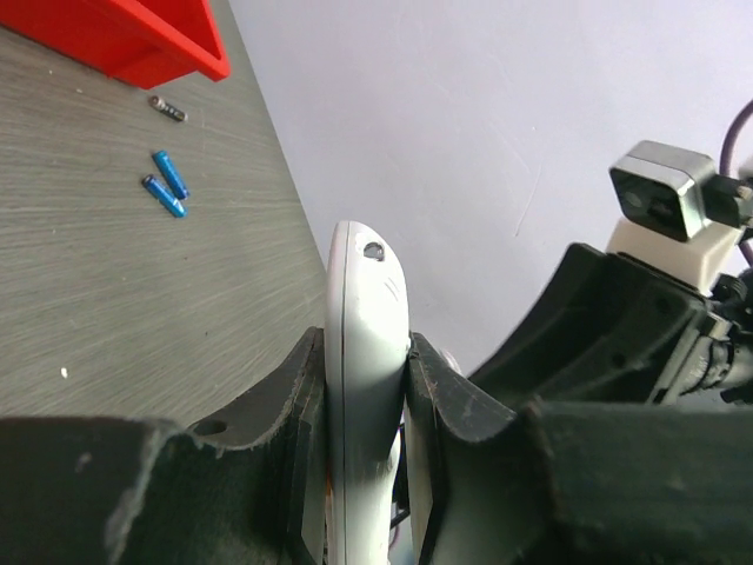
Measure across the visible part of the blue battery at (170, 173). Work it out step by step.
True span ≈ 4.3 cm
Edge pixels: (157, 152), (185, 198)
Span in pixels = √((185 - 157)² + (198 - 152)²) = 54 px
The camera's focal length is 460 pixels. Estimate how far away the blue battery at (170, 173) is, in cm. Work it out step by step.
Distance = focal length × true span / span in pixels = 460 × 4.3 / 54 = 36.6 cm
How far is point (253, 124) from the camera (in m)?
0.637
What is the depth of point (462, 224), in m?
0.735
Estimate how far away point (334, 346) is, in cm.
10.7
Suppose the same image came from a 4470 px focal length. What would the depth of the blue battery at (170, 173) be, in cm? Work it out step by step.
Distance = focal length × true span / span in pixels = 4470 × 4.3 / 54 = 355.9 cm
